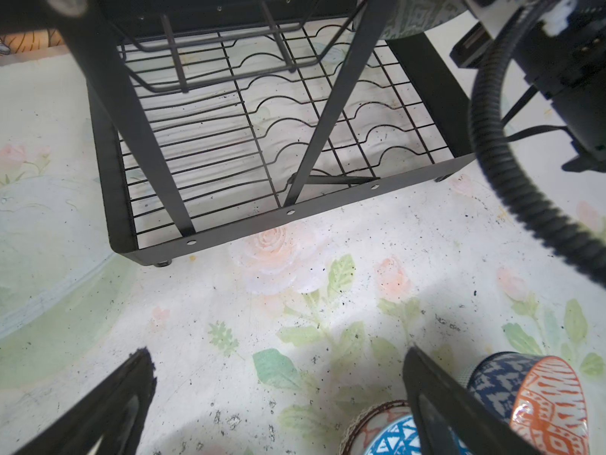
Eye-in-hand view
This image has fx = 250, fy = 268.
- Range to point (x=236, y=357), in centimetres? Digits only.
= 25.2
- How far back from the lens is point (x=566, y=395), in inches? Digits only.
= 10.1
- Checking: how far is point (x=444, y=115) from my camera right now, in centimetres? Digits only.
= 35.4
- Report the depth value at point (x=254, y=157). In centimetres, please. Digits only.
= 29.8
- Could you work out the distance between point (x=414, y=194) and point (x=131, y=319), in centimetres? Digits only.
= 36.2
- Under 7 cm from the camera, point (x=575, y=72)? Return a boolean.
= false
